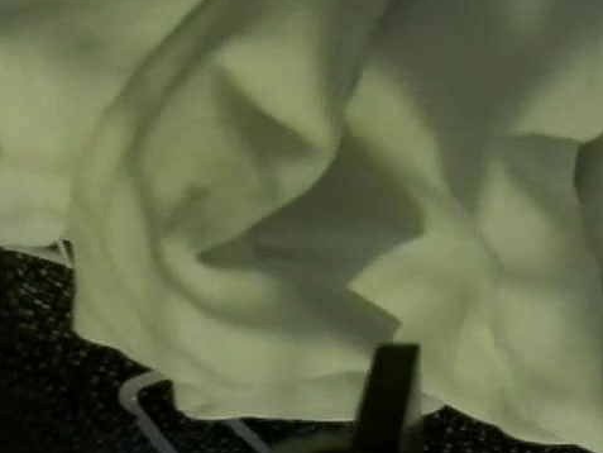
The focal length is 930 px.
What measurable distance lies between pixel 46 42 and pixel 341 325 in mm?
89

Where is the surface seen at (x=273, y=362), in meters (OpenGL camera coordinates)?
(-0.006, -0.029, -0.202)

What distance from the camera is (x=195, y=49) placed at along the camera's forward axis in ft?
0.673

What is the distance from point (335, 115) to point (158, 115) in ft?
0.118

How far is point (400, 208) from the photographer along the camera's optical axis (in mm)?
222

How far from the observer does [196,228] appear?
7.69 inches

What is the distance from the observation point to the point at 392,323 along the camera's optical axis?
0.219m

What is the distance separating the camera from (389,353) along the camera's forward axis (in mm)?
149

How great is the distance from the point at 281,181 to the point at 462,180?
43 mm

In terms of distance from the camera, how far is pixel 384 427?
127 millimetres

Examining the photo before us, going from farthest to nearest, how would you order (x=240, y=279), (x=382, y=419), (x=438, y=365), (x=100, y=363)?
(x=100, y=363), (x=438, y=365), (x=240, y=279), (x=382, y=419)

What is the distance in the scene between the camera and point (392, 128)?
213 millimetres

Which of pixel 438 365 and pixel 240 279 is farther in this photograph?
pixel 438 365

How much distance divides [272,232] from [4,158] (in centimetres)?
7.4

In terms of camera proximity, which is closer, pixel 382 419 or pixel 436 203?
pixel 382 419

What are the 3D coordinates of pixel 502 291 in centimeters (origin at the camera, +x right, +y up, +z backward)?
(4.8, -1.6, -21.9)

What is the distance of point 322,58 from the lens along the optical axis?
19.7cm
